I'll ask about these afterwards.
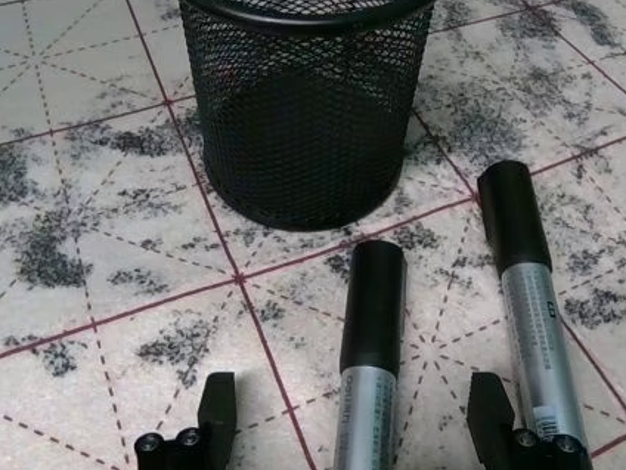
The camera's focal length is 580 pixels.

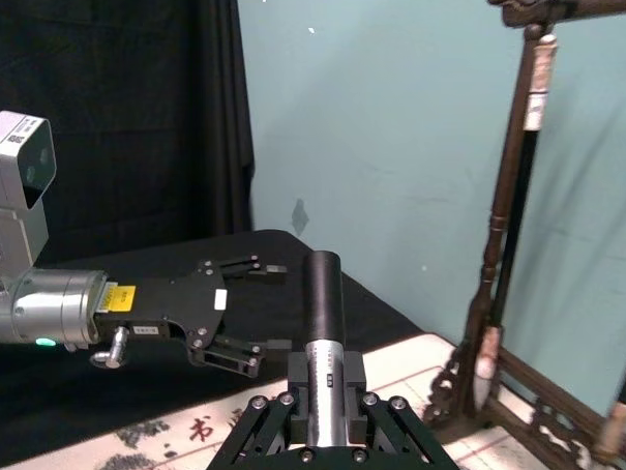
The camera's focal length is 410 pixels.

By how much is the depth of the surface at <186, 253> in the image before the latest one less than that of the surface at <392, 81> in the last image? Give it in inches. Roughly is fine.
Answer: 11 inches.
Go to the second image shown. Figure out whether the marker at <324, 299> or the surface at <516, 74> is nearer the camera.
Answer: The marker at <324, 299>.
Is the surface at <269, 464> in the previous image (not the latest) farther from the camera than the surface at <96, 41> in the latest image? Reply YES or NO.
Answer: NO.
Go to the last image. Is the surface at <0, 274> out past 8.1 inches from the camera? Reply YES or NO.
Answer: YES.
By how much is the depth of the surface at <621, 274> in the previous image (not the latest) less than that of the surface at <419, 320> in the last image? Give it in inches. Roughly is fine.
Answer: 12 inches.
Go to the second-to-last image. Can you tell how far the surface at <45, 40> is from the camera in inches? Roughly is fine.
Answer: 11 inches.
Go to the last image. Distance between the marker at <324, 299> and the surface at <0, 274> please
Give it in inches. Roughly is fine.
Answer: 9 inches.
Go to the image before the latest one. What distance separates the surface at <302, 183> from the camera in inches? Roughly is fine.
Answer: 8 inches.
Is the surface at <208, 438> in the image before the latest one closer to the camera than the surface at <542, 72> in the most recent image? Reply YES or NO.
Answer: YES.
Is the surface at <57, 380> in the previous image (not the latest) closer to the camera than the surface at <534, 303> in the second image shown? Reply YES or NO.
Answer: YES.
